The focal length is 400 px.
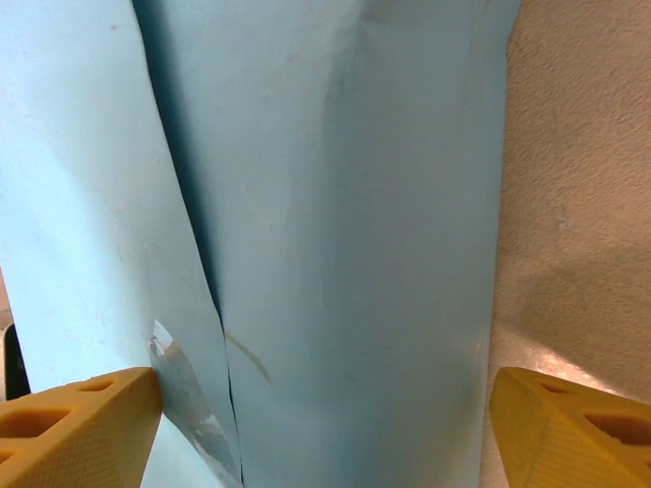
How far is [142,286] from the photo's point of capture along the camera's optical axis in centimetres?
9.3

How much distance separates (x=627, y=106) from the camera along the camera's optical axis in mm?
78

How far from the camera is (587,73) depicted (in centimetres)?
8.0

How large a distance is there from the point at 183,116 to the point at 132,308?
4.8 centimetres

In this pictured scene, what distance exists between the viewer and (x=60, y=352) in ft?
0.401

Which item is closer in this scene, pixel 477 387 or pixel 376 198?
pixel 376 198

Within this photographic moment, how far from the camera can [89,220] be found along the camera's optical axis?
0.097 m

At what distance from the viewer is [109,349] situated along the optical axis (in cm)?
10.6

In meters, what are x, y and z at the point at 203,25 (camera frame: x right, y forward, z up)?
(-0.021, 0.071, 0.038)

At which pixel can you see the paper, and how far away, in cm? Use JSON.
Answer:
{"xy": [346, 203], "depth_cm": 7.3}

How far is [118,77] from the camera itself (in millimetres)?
82

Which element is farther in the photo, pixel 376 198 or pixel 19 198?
pixel 19 198

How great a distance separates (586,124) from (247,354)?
85 mm

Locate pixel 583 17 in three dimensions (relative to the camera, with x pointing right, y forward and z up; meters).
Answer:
(0.051, 0.078, 0.044)

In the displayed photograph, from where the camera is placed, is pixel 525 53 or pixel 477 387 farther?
pixel 477 387

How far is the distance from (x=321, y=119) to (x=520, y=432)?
0.074 m

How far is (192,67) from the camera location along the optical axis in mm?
74

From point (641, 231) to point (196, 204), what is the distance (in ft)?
0.300
